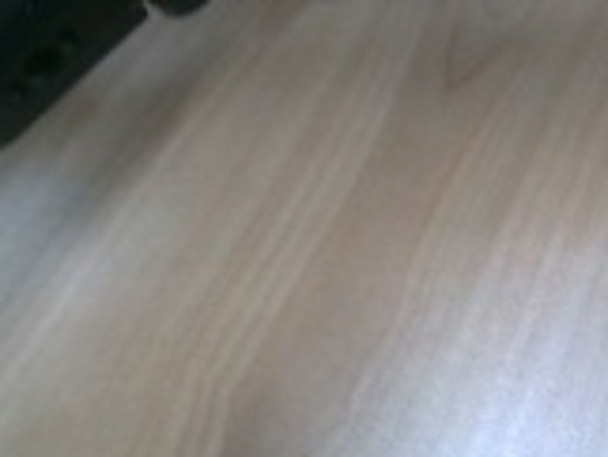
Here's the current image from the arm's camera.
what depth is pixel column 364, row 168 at 20.9 centimetres
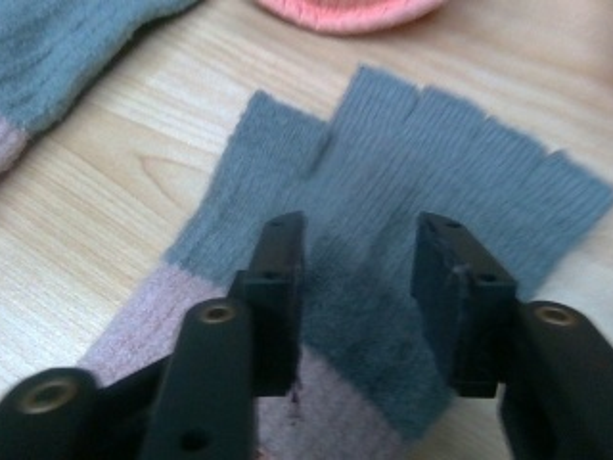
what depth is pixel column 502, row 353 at 7.1 centimetres
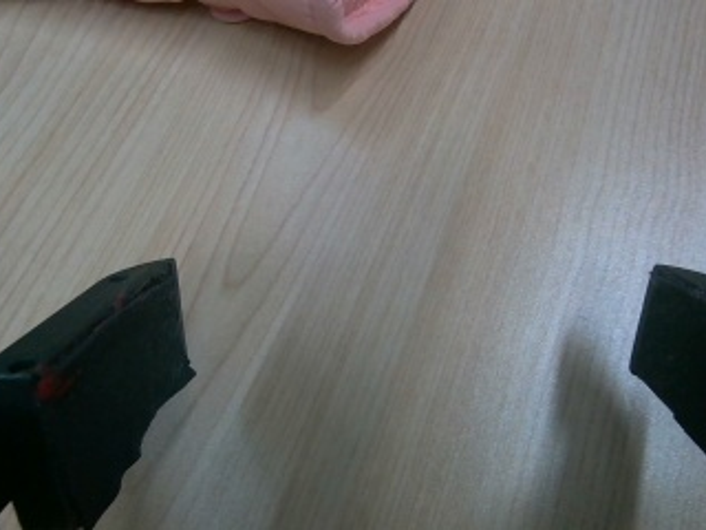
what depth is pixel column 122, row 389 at 7.4 centimetres
